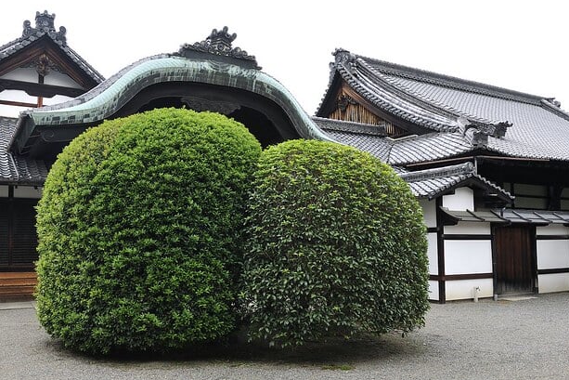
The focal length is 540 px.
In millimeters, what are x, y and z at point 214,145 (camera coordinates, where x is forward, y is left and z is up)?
(6258, 821, 518)

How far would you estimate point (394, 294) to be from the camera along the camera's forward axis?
6.33 metres

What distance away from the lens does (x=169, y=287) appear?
5.65 metres

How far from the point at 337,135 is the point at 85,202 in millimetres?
12286

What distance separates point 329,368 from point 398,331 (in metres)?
2.62

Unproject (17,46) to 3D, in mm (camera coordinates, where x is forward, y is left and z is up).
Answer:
(12601, 6490, 3482)

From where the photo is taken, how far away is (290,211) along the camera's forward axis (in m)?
6.07

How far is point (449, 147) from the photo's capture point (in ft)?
48.1

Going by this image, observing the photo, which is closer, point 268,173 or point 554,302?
point 268,173

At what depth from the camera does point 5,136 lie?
1221 centimetres

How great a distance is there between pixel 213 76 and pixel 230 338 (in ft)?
13.7

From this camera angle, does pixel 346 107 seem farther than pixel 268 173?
Yes

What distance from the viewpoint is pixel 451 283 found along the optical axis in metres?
12.5

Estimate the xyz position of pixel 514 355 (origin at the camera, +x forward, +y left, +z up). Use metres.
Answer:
(6.75, -2.74, -2.00)

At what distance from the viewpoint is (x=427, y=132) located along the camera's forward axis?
665 inches

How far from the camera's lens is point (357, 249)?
6092mm

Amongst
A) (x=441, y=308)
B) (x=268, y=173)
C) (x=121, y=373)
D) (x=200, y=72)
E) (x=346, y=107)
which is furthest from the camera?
(x=346, y=107)

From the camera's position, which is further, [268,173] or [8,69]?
[8,69]

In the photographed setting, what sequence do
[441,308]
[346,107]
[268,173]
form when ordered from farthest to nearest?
[346,107] → [441,308] → [268,173]

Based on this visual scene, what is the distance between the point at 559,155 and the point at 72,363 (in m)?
14.7

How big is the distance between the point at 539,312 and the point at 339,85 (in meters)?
12.0

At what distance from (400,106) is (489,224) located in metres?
6.00

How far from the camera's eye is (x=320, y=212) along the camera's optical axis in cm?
606
